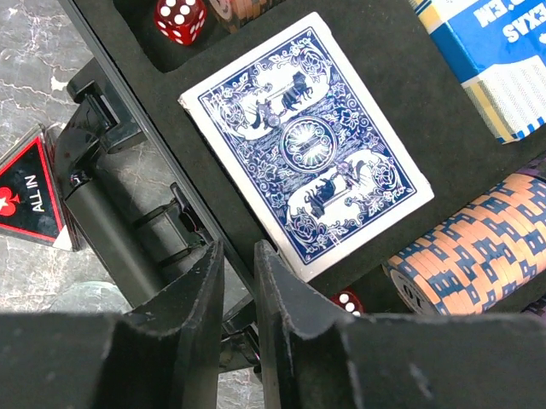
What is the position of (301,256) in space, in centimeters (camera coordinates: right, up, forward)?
(1.1, -2.1, 14.7)

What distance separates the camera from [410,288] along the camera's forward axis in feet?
0.500

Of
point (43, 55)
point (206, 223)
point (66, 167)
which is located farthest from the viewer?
point (43, 55)

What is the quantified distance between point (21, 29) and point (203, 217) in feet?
0.503

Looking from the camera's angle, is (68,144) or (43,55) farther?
(43,55)

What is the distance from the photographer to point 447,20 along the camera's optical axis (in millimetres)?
155

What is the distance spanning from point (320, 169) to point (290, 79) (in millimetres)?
37

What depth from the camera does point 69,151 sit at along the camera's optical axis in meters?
0.164

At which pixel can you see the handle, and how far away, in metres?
[110, 230], 0.173 metres

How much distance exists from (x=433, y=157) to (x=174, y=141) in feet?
0.356

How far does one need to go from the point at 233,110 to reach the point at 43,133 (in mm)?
111

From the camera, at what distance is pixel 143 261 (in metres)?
0.175

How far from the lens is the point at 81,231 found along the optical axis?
178 mm

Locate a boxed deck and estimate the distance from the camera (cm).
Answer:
(523, 59), 15.9 cm

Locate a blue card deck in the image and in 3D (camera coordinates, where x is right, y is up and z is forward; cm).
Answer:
(305,144), at (1.3, 2.4, 14.8)

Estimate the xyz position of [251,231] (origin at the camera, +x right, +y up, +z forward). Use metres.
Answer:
(-0.009, -0.011, 0.150)

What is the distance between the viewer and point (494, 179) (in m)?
0.165

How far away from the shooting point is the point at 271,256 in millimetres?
122

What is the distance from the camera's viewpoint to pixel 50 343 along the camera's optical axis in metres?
0.030
